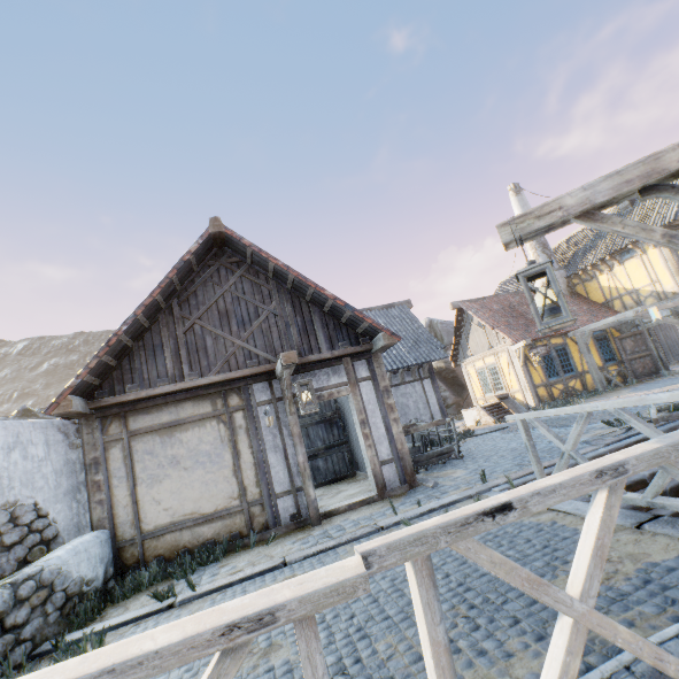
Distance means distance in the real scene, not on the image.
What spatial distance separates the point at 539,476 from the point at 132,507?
6.54m

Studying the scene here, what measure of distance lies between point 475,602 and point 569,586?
5.77ft

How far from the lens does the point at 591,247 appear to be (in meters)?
18.9

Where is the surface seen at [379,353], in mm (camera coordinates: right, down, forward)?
(901, 319, 8201)

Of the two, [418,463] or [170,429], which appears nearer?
[170,429]

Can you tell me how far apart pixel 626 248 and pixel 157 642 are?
21.2 m

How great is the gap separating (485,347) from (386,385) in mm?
11167

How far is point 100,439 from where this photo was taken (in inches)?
257

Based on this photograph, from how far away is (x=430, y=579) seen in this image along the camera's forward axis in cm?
142

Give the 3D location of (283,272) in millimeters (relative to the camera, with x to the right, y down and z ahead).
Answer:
(-1128, -1328, 7405)

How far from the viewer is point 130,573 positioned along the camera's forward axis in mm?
5708

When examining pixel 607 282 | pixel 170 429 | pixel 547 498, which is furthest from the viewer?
pixel 607 282

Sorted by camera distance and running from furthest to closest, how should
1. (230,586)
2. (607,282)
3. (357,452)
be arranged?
(607,282) → (357,452) → (230,586)

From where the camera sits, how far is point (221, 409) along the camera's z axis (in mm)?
7139

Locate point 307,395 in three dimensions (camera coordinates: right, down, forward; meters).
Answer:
(-0.52, 0.93, 5.98)

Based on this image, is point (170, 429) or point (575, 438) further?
point (170, 429)

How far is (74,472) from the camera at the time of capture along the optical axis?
643 cm

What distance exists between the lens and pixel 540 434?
9800 millimetres

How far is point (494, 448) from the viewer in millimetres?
9589

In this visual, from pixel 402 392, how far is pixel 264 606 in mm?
12804

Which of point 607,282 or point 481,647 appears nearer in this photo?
point 481,647

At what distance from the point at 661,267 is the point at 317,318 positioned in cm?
1629

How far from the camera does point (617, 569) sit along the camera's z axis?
292cm
